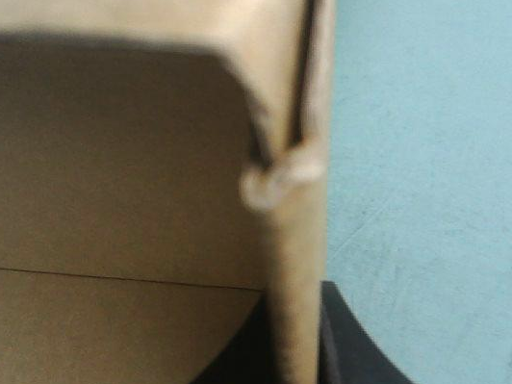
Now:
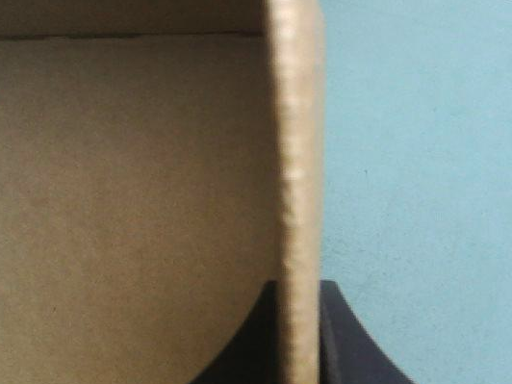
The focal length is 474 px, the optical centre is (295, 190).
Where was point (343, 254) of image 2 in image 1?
[483, 233]
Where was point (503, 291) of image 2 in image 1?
out of view
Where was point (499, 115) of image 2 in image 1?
out of view
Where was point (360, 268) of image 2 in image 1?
[506, 254]
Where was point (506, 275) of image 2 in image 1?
out of view
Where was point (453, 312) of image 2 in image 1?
out of view
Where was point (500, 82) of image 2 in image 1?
out of view
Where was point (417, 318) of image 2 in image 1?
out of view
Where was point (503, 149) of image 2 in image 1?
out of view
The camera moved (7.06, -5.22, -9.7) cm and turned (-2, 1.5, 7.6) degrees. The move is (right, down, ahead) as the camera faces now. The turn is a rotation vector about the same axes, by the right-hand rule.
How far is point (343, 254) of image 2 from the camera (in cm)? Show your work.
Match in image 1: (483, 233)
Lens distortion: small
Corrected for the turn = (483, 233) rotated by (2, -1.5, -7.6) degrees = (471, 192)
Parallax in x = 471 - 343 = 128 px
Pixels from centre = 471 - 295 = 176 px
Depth = (focal length · move right - pixels from centre · move ahead) / parallax = (474 · 7.06 - 176 · (-9.7)) / 128 = (3346.44 - (-1707.2)) / 128 = 5053.64 / 128 = 39.5 cm
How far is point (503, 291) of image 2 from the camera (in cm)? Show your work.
Match in image 1: out of view, so can't triangulate
Depth by eye ≈ 38.9 cm
